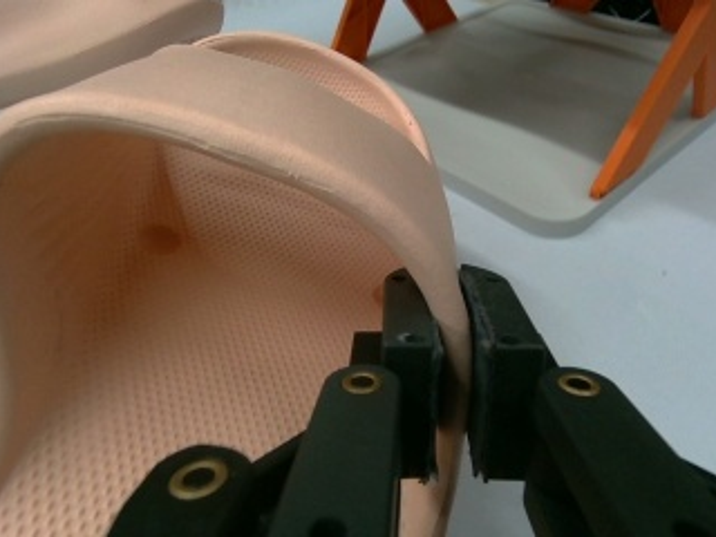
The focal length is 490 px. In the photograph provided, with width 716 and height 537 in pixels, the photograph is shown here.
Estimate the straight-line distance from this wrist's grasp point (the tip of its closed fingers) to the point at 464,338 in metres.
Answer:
0.025

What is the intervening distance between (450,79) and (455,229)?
16.1 cm

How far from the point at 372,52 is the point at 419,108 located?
140mm

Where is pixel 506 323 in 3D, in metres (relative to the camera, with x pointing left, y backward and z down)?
(-0.025, -0.079, 0.009)

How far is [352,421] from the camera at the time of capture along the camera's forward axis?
0.061 meters

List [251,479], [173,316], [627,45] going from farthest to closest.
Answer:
[627,45], [173,316], [251,479]

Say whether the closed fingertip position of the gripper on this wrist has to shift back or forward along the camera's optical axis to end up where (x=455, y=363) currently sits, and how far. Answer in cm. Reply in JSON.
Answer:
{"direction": "back", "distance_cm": 2.5}

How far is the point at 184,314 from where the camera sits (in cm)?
15.2

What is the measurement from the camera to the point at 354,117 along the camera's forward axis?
9.3 cm

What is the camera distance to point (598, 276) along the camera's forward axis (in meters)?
0.217

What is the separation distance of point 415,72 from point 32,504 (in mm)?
355

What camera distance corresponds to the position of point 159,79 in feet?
0.276

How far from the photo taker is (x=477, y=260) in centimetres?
23.4

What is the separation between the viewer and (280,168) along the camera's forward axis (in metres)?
0.076

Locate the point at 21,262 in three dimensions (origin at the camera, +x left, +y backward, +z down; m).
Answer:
(0.066, -0.100, -0.001)

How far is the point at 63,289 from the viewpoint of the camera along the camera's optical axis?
0.400 feet

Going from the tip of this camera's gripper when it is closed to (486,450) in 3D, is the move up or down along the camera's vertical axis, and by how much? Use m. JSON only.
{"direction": "down", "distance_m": 0.022}

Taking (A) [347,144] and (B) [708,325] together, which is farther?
(B) [708,325]

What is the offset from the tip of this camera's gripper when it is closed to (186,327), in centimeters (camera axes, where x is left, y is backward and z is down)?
(6.7, -3.6, 1.1)

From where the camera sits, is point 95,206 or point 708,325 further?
point 708,325

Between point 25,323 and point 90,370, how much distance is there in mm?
26

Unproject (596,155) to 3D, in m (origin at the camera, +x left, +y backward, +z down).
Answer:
(-0.135, -0.265, -0.064)

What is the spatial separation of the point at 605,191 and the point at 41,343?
0.232m

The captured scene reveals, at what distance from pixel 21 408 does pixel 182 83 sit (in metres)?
0.077

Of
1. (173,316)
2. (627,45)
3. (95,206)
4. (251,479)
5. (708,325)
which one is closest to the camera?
(251,479)

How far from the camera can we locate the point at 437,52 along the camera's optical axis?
1.293 ft

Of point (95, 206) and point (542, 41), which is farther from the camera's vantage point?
point (542, 41)
